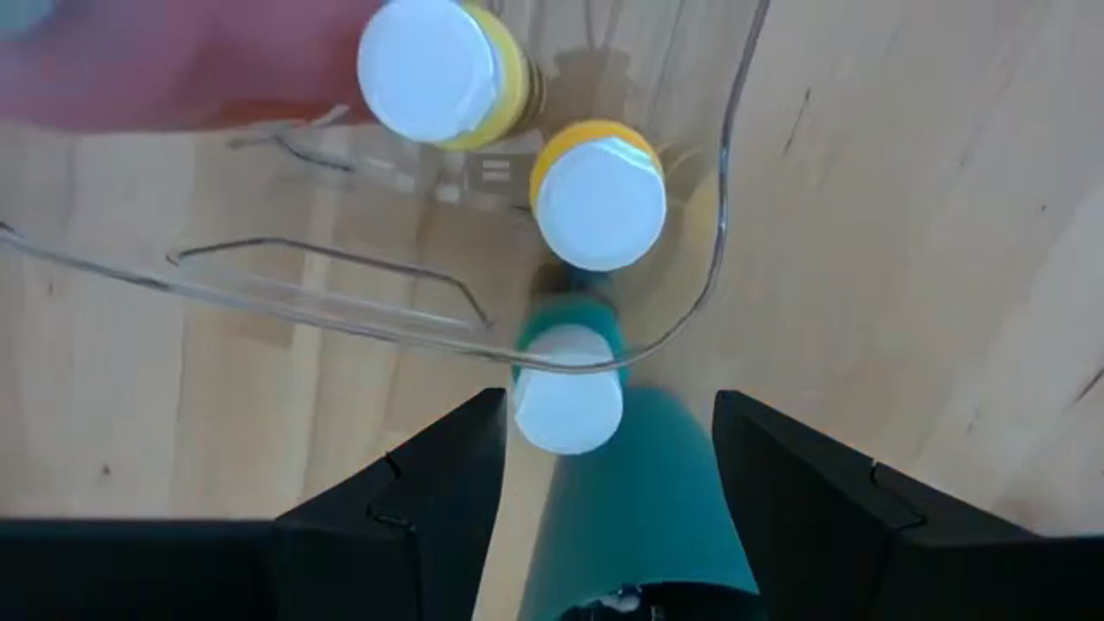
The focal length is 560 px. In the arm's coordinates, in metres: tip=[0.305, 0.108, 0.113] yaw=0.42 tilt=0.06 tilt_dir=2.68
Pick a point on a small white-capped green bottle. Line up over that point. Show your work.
Small white-capped green bottle: at (566, 402)
Going straight down, the gripper lands at: (604, 364)
Error right in the picture ~ -0.009 m
Error up in the picture ~ -0.009 m
Picture right, in the arm's axes = (cos(yaw), sin(yaw)) = (cos(0.42), sin(0.42)) = (0.913, 0.408)
Picture up, in the arm's axes = (-sin(yaw), cos(yaw)) = (-0.408, 0.913)
Move = error right * picture right + error up * picture up = -0.009 * (0.913, 0.408) + (-0.009) * (-0.408, 0.913) = (-0.005, -0.012) m
Target = tip + move = (0.305, 0.108) + (-0.005, -0.012) = (0.300, 0.096) m
Distance to move = sqrt((-0.005)**2 + (-0.012)**2) = 0.013 m
Lined up already (within 0.02 m)? 0.013 < 0.02, so yes
